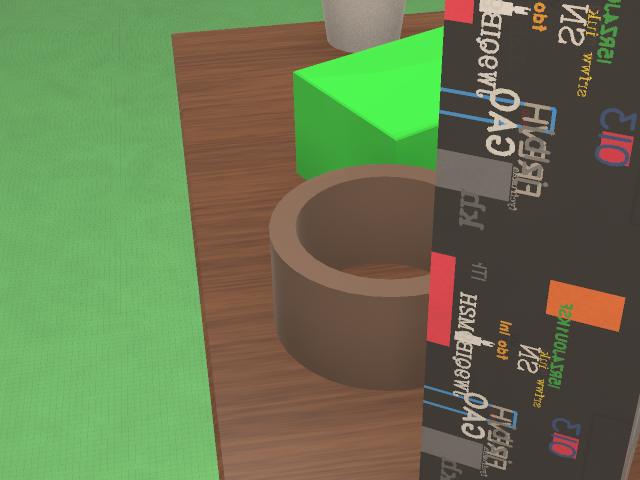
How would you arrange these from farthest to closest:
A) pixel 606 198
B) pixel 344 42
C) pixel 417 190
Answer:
pixel 344 42 > pixel 417 190 > pixel 606 198

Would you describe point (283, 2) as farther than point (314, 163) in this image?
Yes

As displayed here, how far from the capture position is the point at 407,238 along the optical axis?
1.529ft

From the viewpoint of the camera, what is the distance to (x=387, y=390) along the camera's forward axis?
405 mm

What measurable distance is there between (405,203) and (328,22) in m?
0.254

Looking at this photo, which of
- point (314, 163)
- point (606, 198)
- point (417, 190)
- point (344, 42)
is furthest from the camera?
point (344, 42)

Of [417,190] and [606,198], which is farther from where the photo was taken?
[417,190]

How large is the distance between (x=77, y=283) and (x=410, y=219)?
3.704 feet

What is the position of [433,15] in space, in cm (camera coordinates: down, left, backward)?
(-16.1, -8.1, -72.2)

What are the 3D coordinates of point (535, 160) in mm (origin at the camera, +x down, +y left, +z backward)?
(-18, -49, -230)

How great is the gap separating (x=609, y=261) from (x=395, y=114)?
24.5 centimetres

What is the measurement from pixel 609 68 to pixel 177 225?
1453mm

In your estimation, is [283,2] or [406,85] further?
[283,2]

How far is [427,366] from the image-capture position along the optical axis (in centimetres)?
27.8

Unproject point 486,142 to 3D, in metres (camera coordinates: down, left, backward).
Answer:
(-0.023, -0.038, -0.233)

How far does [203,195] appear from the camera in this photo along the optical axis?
529 millimetres

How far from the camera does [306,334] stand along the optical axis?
1.333ft

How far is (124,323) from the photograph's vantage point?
143.1 centimetres

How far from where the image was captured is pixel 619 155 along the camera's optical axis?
0.220 metres

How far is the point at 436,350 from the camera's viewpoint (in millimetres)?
274

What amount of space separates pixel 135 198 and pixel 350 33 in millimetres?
1094

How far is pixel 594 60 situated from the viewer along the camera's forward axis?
211 millimetres

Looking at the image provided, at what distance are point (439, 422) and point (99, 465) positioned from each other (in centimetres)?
99.6
